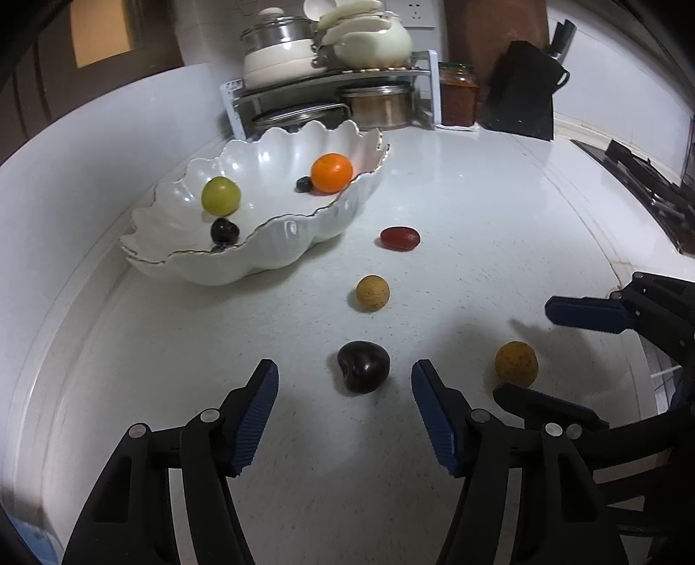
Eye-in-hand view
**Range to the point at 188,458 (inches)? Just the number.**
2.0

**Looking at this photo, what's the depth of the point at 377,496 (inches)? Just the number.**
4.1

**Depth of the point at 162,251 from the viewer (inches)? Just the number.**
8.7

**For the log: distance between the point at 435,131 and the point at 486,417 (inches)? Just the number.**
20.6

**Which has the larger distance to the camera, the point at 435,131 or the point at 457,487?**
point at 435,131

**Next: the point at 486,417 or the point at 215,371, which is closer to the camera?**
point at 486,417

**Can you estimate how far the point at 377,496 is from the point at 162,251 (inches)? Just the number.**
10.7

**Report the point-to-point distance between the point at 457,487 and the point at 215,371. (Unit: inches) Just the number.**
6.4

